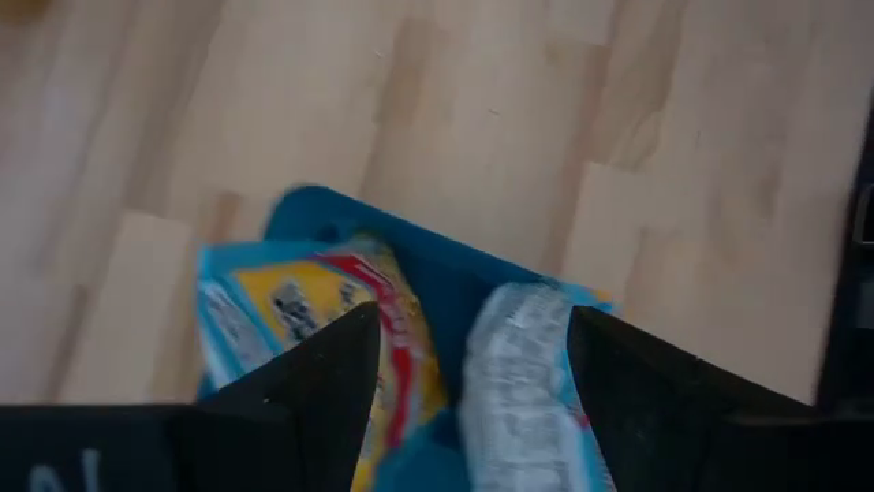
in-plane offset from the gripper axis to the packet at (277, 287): 8.0 centimeters left, 2.5 centimeters down
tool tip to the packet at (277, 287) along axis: 7.7 centimeters
